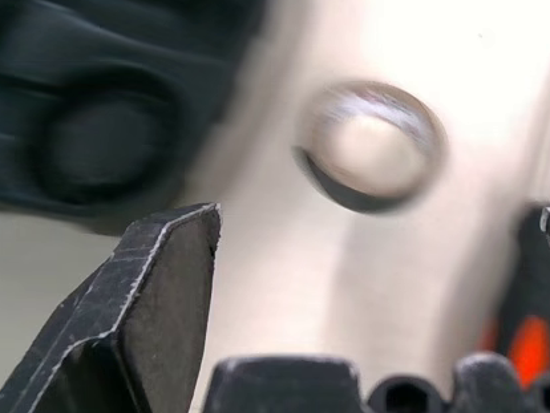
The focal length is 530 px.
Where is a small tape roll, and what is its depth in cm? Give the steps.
Location: (373, 142)
Edges: (321, 95), (419, 193)
Size in pixels = √((419 - 321)² + (193 - 95)²) = 139 px
Physical size ≈ 5.2 cm
Depth = focal length × physical size / size in pixels = 530 × 5.2 / 139 = 19.8 cm
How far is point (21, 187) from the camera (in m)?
0.17
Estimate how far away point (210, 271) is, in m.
0.10
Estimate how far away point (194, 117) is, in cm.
18.5
